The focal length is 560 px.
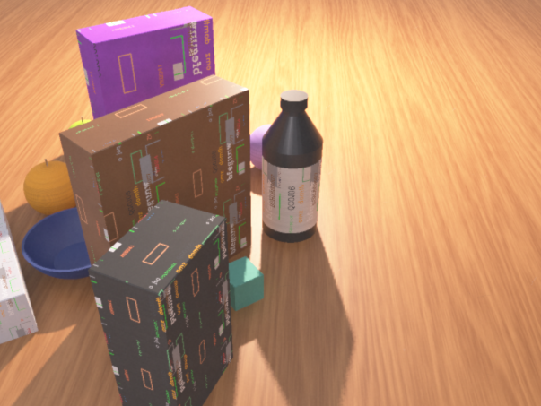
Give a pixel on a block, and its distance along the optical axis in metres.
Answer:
(245, 283), 0.576 metres

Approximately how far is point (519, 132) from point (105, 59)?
0.643m

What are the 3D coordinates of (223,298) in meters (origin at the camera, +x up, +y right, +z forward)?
(-0.082, -0.040, 0.477)

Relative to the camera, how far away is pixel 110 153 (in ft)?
1.549

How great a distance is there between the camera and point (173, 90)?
560 mm

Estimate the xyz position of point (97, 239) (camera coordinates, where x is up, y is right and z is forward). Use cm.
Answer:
(-3.5, -16.7, 53.2)

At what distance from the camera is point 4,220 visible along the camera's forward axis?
627 millimetres

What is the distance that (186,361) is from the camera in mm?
436

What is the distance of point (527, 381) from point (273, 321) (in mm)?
243

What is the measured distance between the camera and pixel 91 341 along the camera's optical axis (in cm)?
55.3

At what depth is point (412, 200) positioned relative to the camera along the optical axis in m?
0.762

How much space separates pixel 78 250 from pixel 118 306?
0.292 m

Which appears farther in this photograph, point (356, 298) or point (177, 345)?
point (356, 298)

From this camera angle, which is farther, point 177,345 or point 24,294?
point 24,294

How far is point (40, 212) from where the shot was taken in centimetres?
70.8

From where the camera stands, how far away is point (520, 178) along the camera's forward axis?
0.807 meters

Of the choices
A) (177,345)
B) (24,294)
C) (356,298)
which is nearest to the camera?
(177,345)

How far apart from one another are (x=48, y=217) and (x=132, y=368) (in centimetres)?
29.6

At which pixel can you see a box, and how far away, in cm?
(164, 162), 52.1 cm

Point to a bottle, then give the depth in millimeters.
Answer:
(291,171), 627 millimeters
